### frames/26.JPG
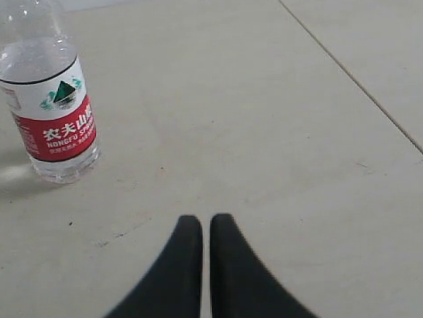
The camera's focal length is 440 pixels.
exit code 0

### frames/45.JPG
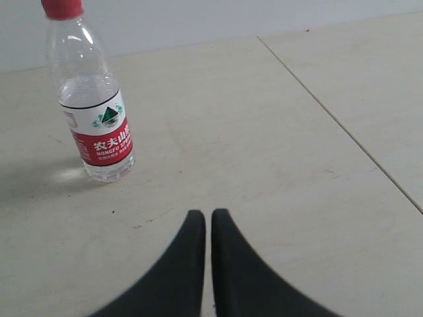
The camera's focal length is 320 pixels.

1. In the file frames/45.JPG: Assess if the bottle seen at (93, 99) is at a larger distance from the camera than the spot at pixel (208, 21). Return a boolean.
false
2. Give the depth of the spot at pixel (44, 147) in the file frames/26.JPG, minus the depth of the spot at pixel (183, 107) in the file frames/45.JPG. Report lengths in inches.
-6.2
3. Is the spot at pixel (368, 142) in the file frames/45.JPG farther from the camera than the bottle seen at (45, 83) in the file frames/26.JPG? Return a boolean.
true
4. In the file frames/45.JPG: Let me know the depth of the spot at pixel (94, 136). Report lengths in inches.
14.1
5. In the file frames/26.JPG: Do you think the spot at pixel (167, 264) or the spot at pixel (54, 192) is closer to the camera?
spot at pixel (167, 264)
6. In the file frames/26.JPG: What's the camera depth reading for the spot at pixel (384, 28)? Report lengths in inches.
24.1
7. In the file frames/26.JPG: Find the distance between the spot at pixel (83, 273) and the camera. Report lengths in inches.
14.2
